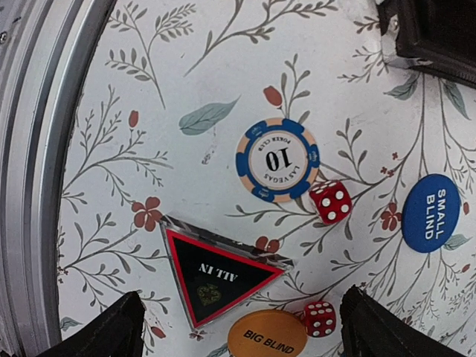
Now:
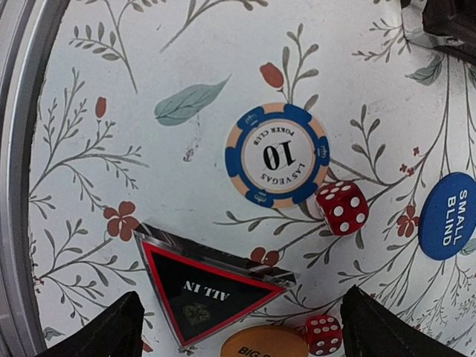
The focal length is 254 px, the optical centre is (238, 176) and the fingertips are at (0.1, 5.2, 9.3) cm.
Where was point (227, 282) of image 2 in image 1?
[235, 265]
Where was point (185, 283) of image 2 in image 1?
[200, 266]
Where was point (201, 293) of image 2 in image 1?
[214, 274]
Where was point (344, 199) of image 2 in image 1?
[330, 192]
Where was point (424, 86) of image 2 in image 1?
[401, 101]
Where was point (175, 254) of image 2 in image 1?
[192, 239]
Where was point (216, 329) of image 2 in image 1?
[225, 309]
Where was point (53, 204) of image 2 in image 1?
[85, 200]
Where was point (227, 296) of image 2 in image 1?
[235, 277]
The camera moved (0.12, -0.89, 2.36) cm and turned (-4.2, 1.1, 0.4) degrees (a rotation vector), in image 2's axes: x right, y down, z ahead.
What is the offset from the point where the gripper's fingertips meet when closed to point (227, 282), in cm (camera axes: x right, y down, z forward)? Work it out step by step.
Match in image 1: (235, 265)
Lens distortion: too large to triangulate
Depth by eye ≈ 9.5 cm
Right of the camera ≈ -0.5 cm
Down from the camera ≈ 4.2 cm
Offset = (right, down, depth) − fingertips = (-0.5, 4.2, 9.5) − (0.1, 5.2, 9.3) = (-0.6, -1.0, 0.2) cm
If I closed now, would that point be between the fingertips? maybe
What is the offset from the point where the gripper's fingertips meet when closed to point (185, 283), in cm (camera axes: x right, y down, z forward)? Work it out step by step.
Match in image 1: (200, 266)
Lens distortion: too large to triangulate
Depth by eye ≈ 9.5 cm
Right of the camera ≈ -2.2 cm
Down from the camera ≈ 4.3 cm
Offset = (right, down, depth) − fingertips = (-2.2, 4.3, 9.5) − (0.1, 5.2, 9.3) = (-2.3, -0.9, 0.2) cm
If I closed now, would that point be between the fingertips? maybe
